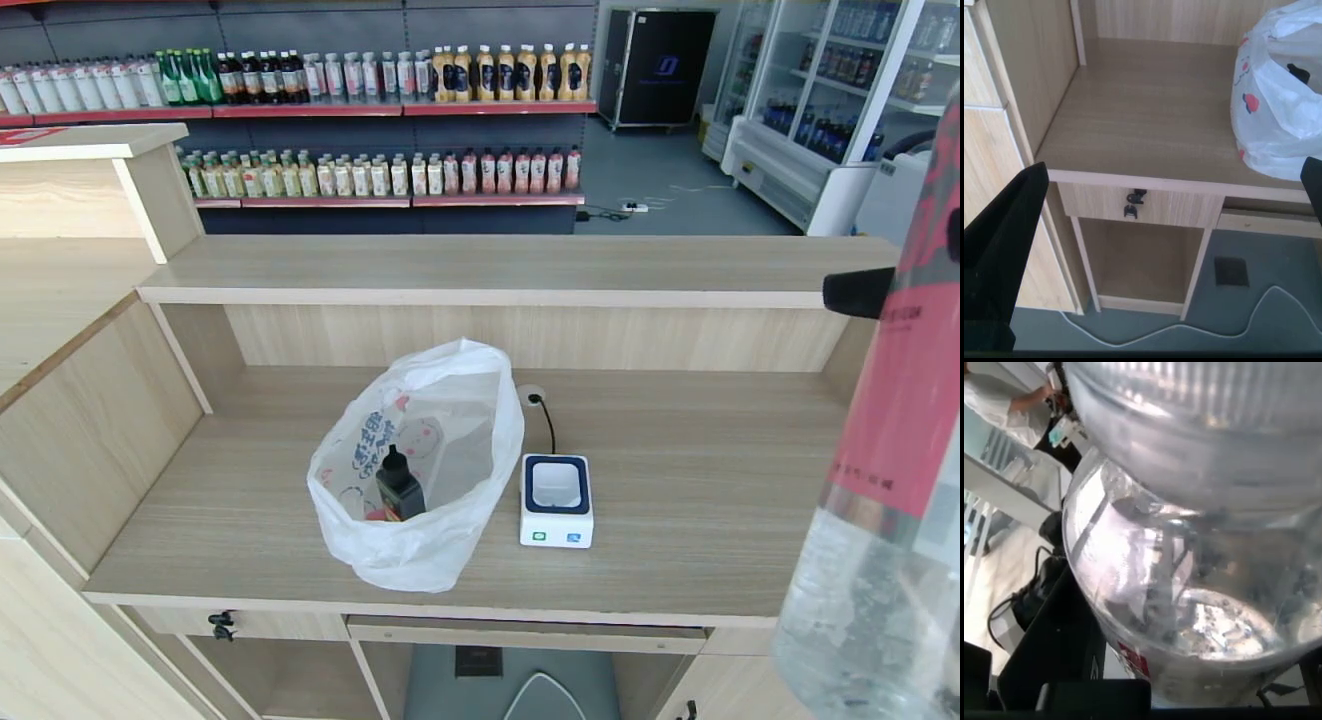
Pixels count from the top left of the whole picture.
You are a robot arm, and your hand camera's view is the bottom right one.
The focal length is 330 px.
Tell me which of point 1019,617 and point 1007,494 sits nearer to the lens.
Point 1019,617
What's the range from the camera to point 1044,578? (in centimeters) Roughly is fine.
~60 cm
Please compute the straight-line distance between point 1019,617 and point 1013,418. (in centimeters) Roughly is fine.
~174 cm
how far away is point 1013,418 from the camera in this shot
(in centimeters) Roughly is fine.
~201 cm
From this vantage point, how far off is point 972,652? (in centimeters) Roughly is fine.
~23 cm
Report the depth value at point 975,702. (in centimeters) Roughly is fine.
~23 cm
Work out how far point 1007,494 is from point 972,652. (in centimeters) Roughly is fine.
~257 cm
